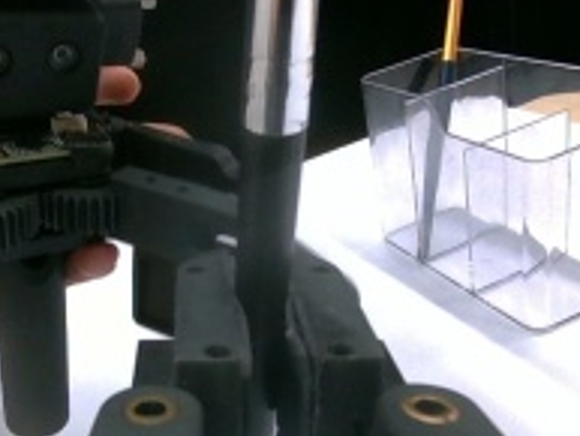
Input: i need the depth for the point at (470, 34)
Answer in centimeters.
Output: 102.8cm
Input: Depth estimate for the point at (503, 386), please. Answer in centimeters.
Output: 28.1cm
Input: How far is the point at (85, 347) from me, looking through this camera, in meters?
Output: 0.357m
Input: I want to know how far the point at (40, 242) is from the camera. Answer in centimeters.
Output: 18.4cm
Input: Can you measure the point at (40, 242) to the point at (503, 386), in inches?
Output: 7.8in
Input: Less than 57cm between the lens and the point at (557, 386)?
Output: Yes
